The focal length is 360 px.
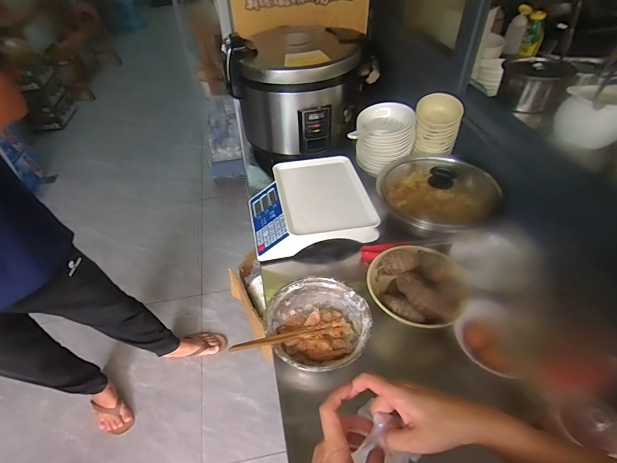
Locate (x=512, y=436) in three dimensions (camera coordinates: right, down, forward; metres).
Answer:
(0.185, 0.188, 0.338)

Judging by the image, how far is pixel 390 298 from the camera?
2.313 feet

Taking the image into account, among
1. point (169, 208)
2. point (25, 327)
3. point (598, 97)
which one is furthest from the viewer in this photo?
point (169, 208)

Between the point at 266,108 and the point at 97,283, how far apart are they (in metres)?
0.729

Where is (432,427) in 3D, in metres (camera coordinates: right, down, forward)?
(0.117, 0.187, 0.348)

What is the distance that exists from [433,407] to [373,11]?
130.7 centimetres

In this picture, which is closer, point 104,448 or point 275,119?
point 275,119

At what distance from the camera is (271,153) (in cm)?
114.1

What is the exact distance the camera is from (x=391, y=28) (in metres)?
1.224

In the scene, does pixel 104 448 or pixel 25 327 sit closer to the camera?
pixel 25 327

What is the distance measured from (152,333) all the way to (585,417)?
125.9cm

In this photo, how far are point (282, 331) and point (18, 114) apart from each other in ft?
2.286

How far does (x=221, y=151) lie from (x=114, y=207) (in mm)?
721

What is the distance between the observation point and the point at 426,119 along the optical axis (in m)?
0.947

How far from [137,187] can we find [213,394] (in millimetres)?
1451

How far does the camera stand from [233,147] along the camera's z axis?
2.212 meters

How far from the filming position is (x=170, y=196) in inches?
86.39

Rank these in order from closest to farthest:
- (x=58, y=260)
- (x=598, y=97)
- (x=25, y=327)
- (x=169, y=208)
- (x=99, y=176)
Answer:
(x=598, y=97) < (x=58, y=260) < (x=25, y=327) < (x=169, y=208) < (x=99, y=176)

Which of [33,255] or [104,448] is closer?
[33,255]

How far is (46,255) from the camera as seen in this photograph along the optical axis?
843mm

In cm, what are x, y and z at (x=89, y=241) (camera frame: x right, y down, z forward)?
(-118.0, 5.2, 186.0)

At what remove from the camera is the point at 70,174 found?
238.8 centimetres

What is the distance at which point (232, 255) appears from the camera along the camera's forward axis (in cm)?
194.7
